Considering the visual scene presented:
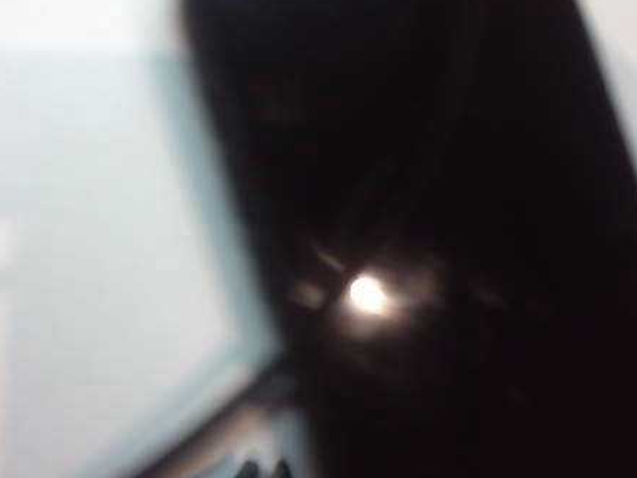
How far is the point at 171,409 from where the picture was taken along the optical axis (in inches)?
3.97

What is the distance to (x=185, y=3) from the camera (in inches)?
4.28

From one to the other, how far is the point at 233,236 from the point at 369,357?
1.19 inches

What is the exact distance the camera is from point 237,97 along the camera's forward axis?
0.354ft

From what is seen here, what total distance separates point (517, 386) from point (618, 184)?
1.95 inches

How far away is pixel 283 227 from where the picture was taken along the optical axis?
0.108 metres

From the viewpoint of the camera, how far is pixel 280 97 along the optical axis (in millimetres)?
110

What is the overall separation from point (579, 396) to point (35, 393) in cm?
9.4

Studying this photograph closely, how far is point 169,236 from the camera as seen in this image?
0.340 ft

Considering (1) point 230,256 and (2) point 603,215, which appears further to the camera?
(2) point 603,215

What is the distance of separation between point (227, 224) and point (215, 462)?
0.037 meters

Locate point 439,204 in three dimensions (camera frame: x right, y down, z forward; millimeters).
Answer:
(22, -6, 118)

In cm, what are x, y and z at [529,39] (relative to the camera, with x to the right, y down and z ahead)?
(4.3, -4.0, 13.2)

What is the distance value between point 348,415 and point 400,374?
0.011 metres

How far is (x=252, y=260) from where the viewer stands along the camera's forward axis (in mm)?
106

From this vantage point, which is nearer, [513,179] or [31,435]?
[31,435]

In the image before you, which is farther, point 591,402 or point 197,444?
point 591,402

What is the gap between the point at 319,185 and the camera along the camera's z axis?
0.110 meters

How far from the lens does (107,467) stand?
3.89 inches

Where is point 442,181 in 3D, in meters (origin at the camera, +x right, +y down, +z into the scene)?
(0.023, -0.011, 0.119)

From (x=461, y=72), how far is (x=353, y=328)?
0.174 feet
